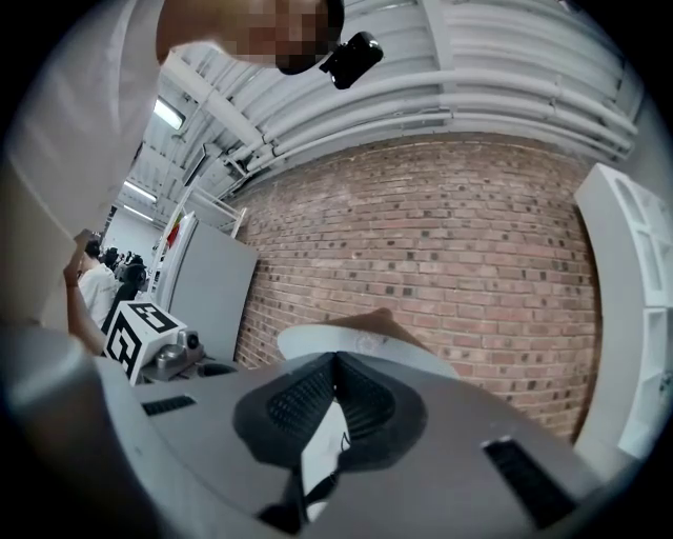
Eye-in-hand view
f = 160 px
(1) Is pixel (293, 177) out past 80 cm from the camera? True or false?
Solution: True
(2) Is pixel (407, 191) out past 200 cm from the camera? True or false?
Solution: False
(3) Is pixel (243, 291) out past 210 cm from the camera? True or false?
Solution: False
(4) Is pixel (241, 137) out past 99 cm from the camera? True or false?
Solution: True
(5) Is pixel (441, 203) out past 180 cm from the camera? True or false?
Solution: False
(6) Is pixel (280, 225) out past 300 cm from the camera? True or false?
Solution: False
